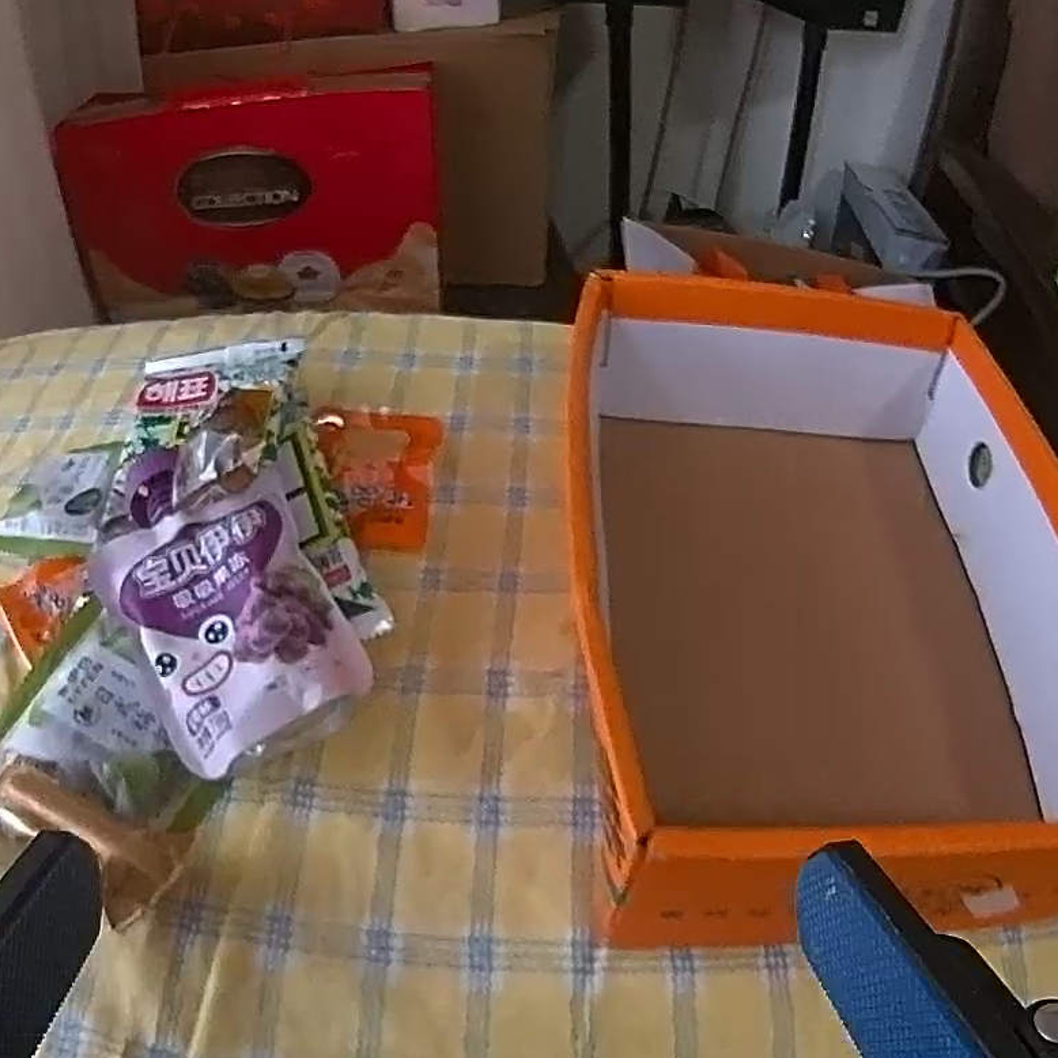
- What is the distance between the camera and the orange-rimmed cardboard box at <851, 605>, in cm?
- 30.3 centimeters
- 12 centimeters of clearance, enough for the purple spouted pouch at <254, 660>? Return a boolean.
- True
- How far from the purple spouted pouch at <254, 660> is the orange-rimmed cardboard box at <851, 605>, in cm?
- 22.4 centimeters
